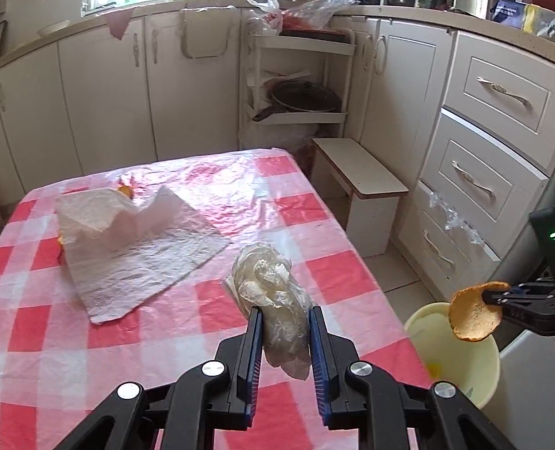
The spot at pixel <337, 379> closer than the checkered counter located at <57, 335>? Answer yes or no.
yes
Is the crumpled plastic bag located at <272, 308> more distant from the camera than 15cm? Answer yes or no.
no
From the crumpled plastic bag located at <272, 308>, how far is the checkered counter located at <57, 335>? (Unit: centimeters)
22.6cm
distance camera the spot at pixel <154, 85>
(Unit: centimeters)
92.9cm
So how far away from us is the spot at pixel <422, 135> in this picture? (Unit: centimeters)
67.3cm
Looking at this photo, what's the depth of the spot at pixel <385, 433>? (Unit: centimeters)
4.7cm
